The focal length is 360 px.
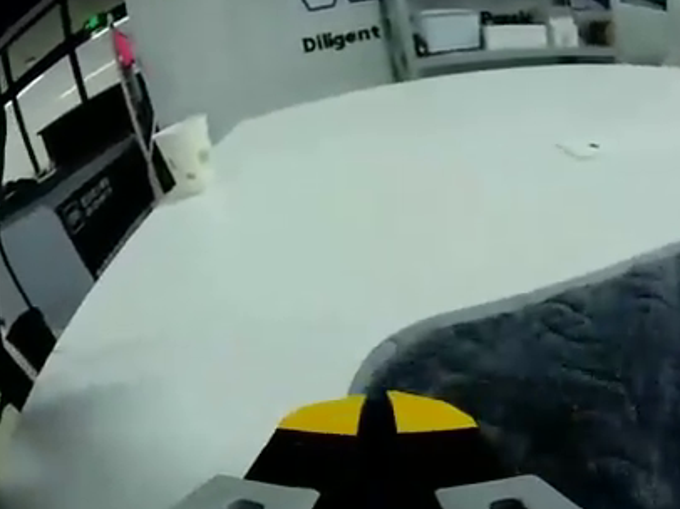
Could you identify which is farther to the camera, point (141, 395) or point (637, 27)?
point (637, 27)

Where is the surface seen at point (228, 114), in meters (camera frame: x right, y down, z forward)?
(-0.782, -0.944, 2.226)

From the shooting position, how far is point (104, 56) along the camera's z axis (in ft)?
7.648

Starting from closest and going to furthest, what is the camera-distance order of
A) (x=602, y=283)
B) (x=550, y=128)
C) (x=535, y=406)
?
(x=535, y=406) < (x=602, y=283) < (x=550, y=128)

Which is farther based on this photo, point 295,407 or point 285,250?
point 285,250

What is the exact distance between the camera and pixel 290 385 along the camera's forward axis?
14.8 centimetres

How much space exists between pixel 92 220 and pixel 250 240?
1926 millimetres

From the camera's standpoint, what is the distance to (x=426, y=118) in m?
0.449

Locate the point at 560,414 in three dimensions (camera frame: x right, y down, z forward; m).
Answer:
(0.068, 0.052, 0.088)

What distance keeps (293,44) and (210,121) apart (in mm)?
772

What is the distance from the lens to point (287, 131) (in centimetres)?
57.9

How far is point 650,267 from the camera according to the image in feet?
0.405

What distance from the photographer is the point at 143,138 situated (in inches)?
80.07

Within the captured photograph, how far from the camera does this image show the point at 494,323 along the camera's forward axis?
13.0 cm

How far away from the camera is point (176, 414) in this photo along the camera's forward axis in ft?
0.477

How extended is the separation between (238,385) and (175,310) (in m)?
0.092

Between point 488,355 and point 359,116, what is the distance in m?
0.494

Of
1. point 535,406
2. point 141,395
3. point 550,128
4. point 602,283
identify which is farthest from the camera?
point 550,128

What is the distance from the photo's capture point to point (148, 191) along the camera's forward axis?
2204 mm

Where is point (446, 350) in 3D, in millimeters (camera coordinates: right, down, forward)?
(39, 37, 127)

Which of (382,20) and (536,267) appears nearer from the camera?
(536,267)

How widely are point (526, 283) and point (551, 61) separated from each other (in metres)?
2.840

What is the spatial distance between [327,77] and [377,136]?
2104mm
